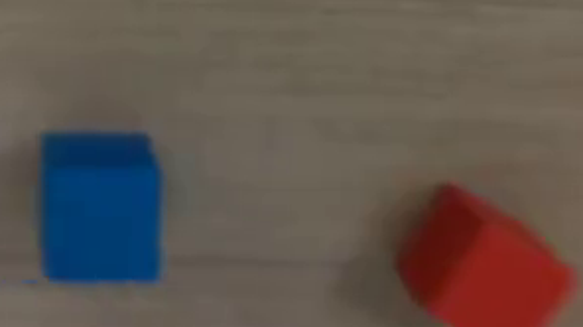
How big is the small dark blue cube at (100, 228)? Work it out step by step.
Real size ≈ 3.4 cm
Opposite edges: (100, 134), (100, 282)
Apparent size = 282 - 134 = 148 px
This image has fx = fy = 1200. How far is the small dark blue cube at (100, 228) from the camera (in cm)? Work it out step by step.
Distance = focal length * real size / apparent size = 1200 * 3.4 / 148 = 27.6 cm
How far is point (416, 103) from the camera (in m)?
0.29
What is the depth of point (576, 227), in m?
0.29
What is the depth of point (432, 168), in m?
0.29
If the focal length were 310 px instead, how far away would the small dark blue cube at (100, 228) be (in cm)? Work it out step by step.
Distance = focal length * real size / apparent size = 310 * 3.4 / 148 = 7.1 cm
